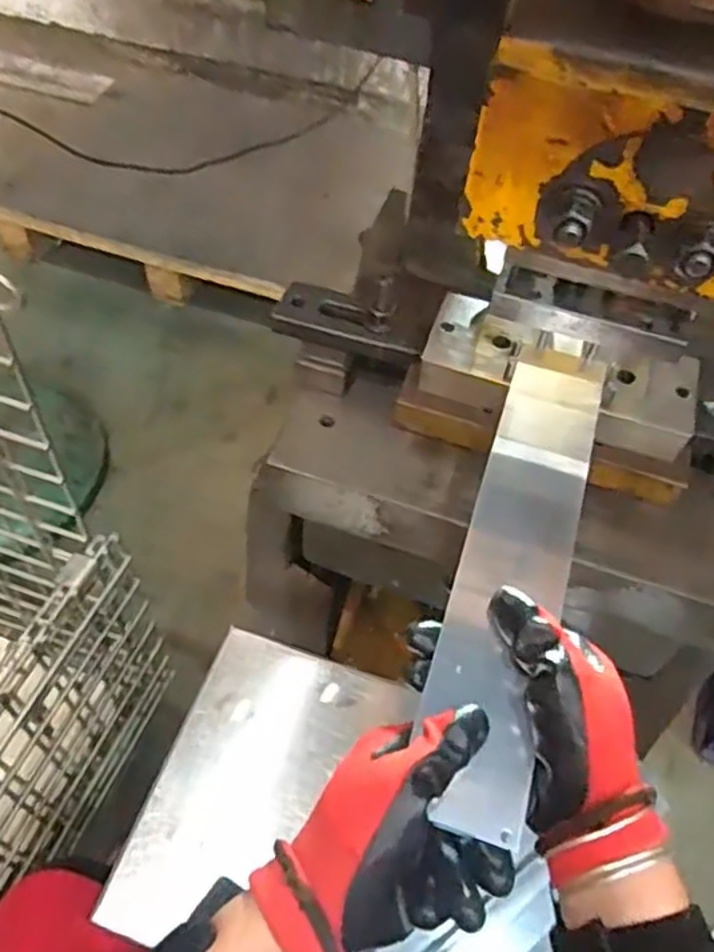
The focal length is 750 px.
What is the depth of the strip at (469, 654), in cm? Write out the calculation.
Edges: (540, 365), (463, 834)
Actual size ≈ 27.8 cm
Apparent size = √((540 - 463)² + (834 - 365)²) = 475 px
Distance = focal length · actual size / apparent size = 750 · 27.8 / 475 = 43.9 cm
